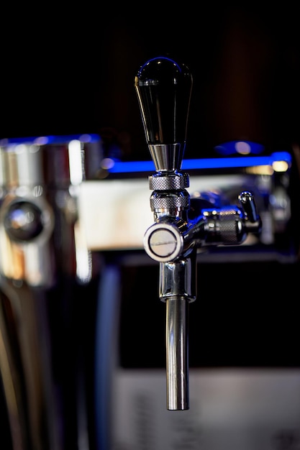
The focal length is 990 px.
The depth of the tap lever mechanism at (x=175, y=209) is 61.6 cm.
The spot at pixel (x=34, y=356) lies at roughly 85.9 cm from the camera.
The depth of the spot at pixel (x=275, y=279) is 88.8 cm.
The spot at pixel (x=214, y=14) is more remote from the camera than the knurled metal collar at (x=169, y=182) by 28.8 cm.
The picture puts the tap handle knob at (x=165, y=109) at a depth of 60.9 cm.
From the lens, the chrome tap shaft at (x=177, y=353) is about 62.6 cm away.
